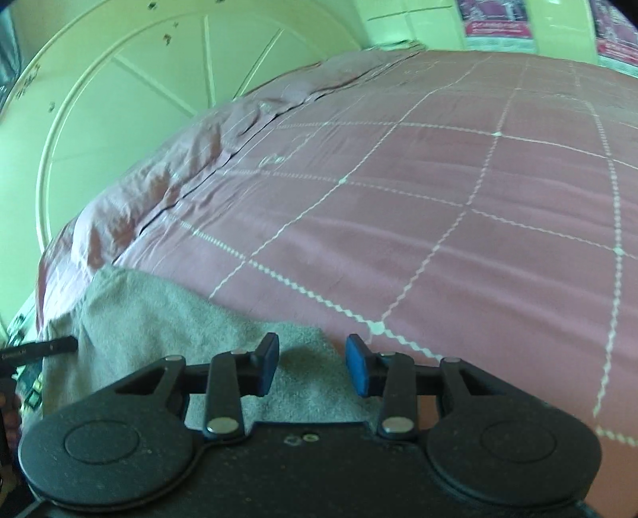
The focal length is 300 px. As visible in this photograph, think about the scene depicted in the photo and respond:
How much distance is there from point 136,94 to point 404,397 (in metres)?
1.058

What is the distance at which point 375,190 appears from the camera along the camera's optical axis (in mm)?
319

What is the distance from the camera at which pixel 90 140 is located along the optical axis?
0.651 meters

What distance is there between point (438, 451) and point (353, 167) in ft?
1.211

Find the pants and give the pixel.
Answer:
(160,318)

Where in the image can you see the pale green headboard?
(119, 91)

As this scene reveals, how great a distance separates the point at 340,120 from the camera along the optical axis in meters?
0.519

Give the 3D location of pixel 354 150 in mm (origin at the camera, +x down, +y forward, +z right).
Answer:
(-177, 408, 60)

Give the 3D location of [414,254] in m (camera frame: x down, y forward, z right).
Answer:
(-0.015, 0.239, 0.084)

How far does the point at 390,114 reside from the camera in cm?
46.5

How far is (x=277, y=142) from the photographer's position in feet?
1.832

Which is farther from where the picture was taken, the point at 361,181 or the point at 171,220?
the point at 171,220

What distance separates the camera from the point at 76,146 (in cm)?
62.3

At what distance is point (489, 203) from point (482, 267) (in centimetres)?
8.2

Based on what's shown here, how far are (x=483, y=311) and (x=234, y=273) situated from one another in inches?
9.16

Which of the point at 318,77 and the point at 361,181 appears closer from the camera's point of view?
the point at 361,181

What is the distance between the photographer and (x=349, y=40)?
1.267m

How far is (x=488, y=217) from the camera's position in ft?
0.764

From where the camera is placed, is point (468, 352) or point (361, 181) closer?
point (468, 352)
